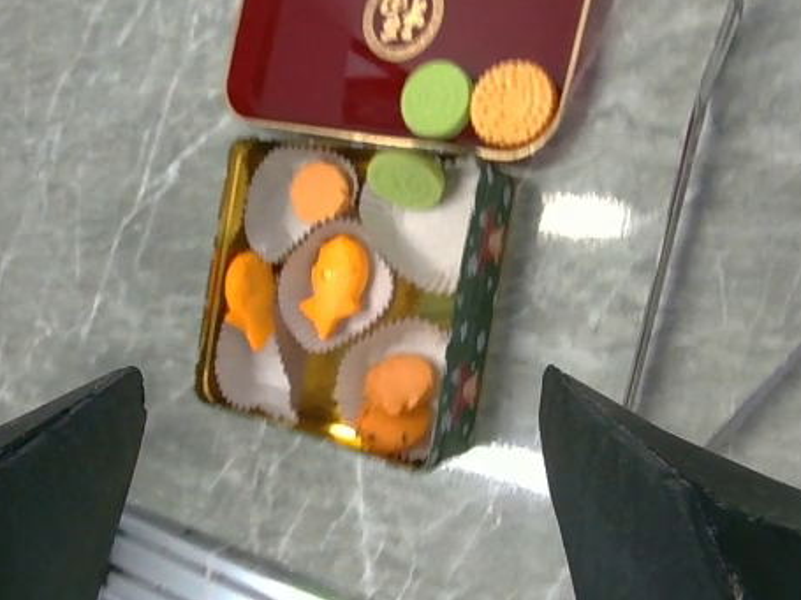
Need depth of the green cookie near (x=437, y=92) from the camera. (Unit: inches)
15.9 inches
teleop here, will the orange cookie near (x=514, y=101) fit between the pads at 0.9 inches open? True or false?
false
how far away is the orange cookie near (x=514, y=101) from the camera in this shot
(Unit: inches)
14.8 inches
